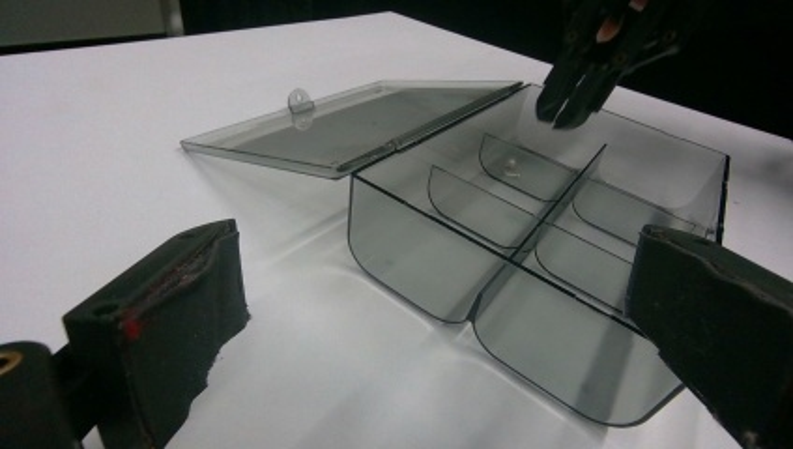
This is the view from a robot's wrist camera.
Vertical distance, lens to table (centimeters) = 12.3
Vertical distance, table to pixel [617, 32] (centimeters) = 8.9
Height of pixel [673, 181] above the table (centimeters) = 1.9
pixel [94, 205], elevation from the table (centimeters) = 0.0
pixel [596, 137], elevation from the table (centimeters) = 2.7
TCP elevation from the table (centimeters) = 5.1
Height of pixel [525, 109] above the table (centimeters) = 2.9
